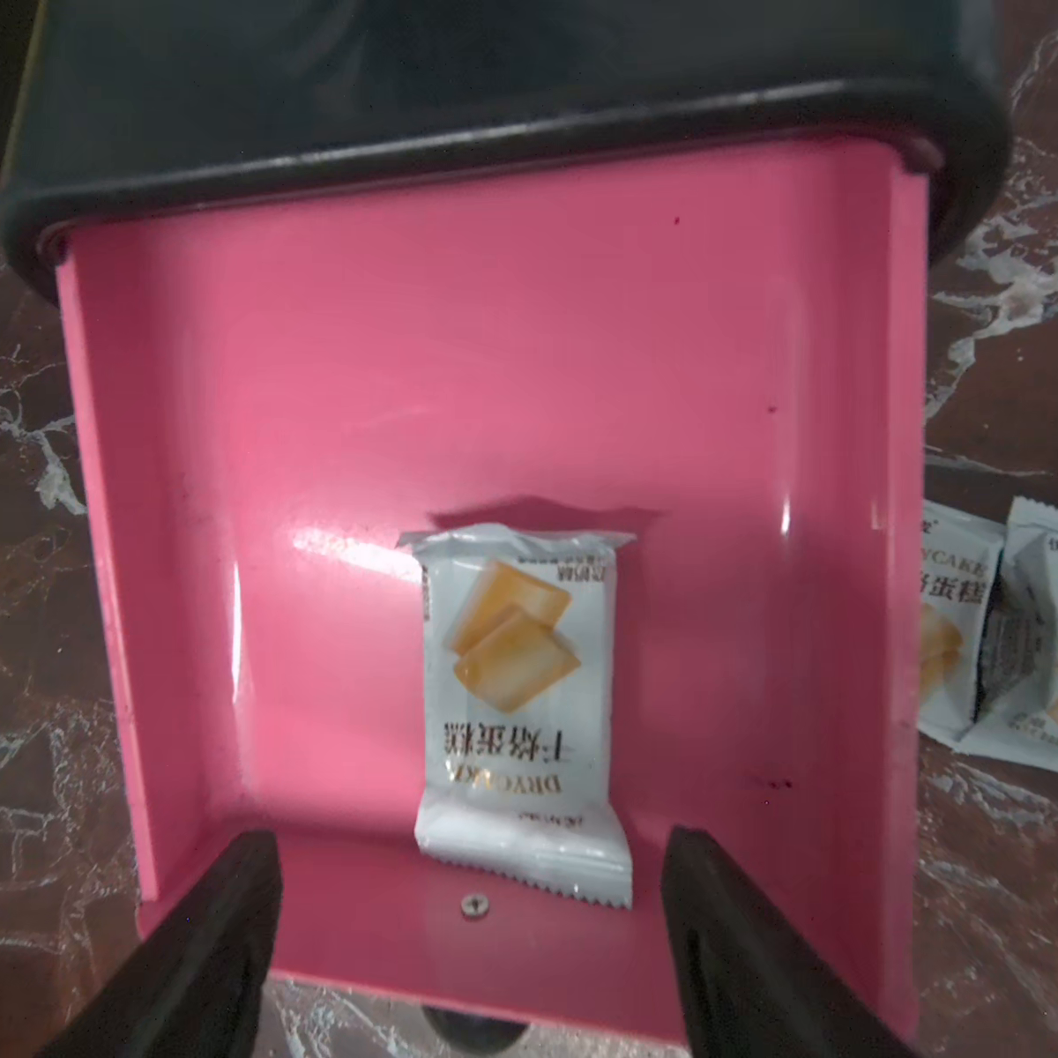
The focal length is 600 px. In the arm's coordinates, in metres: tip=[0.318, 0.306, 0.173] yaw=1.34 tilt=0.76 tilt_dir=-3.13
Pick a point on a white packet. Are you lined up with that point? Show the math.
White packet: at (519, 706)
Where the gripper would land if it went straight down: (515, 808)
Gap right in the picture ~ 0.003 m
Gap up in the picture ~ 0.022 m
Picture right, in the arm's axes = (cos(yaw), sin(yaw)) = (cos(1.34), sin(1.34)) = (0.229, 0.973)
Picture up, in the arm's axes = (-sin(yaw), cos(yaw)) = (-0.973, 0.229)
Move = gap right * picture right + gap up * picture up = 0.003 * (0.229, 0.973) + 0.022 * (-0.973, 0.229) = (-0.021, 0.008) m
Goal = tip + move = (0.318, 0.306) + (-0.021, 0.008) = (0.297, 0.314) m
Distance to move = sqrt((-0.021)**2 + 0.008**2) = 0.022 m
Lined up (within 0.02 m)? 0.022 >= 0.02, so no
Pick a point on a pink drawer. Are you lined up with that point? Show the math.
Pink drawer: at (370, 368)
Where the gripper would land if it went straight down: (515, 808)
Gap right in the picture ~ -0.033 m
Gap up in the picture ~ 0.099 m
Picture right, in the arm's axes = (cos(yaw), sin(yaw)) = (cos(1.34), sin(1.34)) = (0.229, 0.973)
Picture up, in the arm's axes = (-sin(yaw), cos(yaw)) = (-0.973, 0.229)
Move = gap right * picture right + gap up * picture up = -0.033 * (0.229, 0.973) + 0.099 * (-0.973, 0.229) = (-0.104, -0.009) m
Goal = tip + move = (0.318, 0.306) + (-0.104, -0.009) = (0.214, 0.297) m
Distance to move = sqrt((-0.104)**2 + (-0.009)**2) = 0.104 m
Lined up (within 0.02 m)? 0.104 >= 0.02, so no
